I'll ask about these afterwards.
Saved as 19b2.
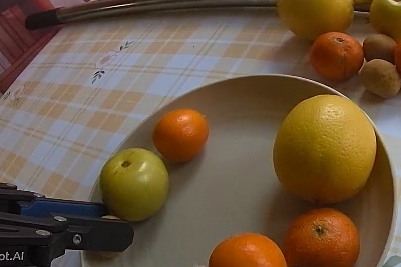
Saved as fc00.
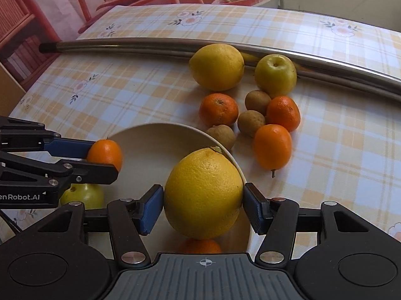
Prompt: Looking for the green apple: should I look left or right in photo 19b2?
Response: left

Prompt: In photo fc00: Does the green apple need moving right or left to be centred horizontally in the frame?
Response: left

